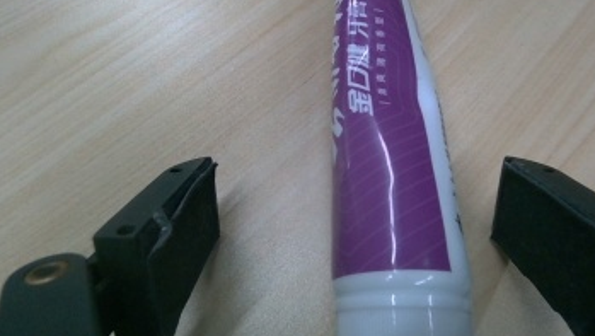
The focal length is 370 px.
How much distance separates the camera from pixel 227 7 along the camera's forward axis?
14.8cm

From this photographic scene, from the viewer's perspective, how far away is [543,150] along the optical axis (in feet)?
0.365

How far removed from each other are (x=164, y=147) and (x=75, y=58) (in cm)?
5.5

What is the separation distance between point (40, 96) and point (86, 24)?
35 mm

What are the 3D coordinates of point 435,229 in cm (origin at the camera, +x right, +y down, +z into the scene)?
(2.8, 1.2, 7.4)

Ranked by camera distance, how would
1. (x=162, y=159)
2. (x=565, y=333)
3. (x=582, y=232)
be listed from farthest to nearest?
(x=162, y=159), (x=565, y=333), (x=582, y=232)

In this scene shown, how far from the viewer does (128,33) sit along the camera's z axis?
0.143 meters

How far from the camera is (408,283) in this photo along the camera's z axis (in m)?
0.070

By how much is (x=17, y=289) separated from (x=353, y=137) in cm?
6.6

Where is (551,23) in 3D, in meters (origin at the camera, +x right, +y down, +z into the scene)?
(0.099, -0.057, 0.136)

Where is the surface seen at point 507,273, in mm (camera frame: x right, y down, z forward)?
(57, 29, 97)

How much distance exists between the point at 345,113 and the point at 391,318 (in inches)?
1.81

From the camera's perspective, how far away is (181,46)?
0.139 m

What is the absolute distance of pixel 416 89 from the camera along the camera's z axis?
9.0 cm

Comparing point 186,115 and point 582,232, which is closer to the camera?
point 582,232

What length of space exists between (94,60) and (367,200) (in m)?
0.116

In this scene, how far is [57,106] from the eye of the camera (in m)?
0.129

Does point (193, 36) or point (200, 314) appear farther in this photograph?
point (193, 36)

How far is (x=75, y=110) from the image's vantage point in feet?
0.419

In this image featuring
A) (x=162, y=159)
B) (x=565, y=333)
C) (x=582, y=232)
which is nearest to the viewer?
(x=582, y=232)

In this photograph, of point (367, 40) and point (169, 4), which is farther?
point (169, 4)

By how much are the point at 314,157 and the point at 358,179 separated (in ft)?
0.117

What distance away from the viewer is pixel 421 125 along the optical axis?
0.085m
